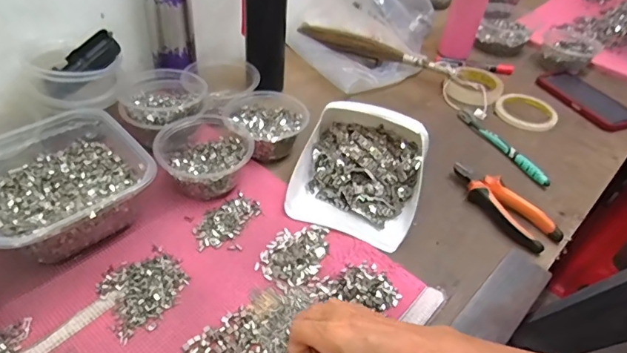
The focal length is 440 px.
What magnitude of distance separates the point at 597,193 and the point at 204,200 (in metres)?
0.54

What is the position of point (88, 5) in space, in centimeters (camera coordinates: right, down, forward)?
(-31.5, -23.9, 60.6)

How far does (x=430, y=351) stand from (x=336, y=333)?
0.07 meters

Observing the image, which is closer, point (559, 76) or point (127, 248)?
point (127, 248)

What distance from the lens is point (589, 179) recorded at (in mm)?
665

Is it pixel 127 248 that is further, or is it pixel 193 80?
pixel 193 80

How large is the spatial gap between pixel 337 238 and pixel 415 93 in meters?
0.38

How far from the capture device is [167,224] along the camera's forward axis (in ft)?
1.67

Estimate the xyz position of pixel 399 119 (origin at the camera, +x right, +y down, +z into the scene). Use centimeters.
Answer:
(10.8, -7.3, 56.8)

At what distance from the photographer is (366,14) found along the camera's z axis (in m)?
0.91

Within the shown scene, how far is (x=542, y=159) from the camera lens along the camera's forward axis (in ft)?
2.25

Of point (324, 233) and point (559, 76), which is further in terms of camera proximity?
point (559, 76)

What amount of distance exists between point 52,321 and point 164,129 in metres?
0.25

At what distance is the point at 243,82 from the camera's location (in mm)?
721

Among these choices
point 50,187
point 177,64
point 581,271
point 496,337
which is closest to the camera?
point 496,337

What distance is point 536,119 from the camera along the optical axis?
74.6 cm

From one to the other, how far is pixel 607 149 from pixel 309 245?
524 mm

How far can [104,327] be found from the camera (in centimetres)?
41.1

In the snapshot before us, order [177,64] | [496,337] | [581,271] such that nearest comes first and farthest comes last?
[496,337], [177,64], [581,271]

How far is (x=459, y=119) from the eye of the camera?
737 millimetres

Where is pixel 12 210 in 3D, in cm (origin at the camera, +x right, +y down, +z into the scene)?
(-32.5, 3.6, 46.4)

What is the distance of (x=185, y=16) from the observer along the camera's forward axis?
2.130 feet

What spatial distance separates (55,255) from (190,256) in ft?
0.44
